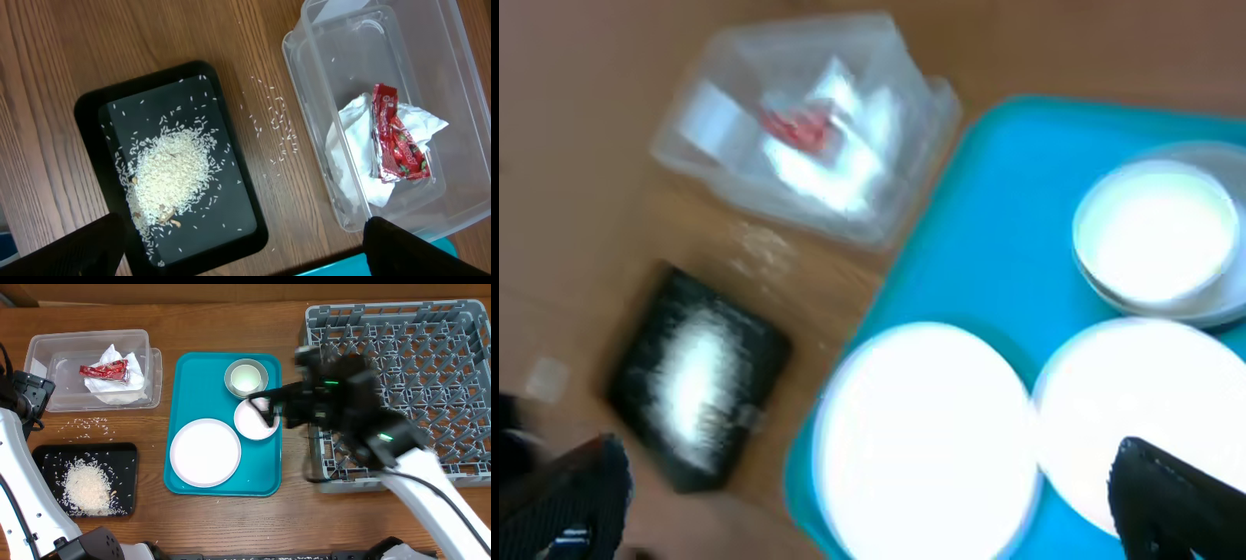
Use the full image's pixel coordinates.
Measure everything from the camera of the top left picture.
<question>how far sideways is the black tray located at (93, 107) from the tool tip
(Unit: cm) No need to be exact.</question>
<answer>left 21 centimeters</answer>
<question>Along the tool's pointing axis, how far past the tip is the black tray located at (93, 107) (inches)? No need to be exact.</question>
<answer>10 inches</answer>
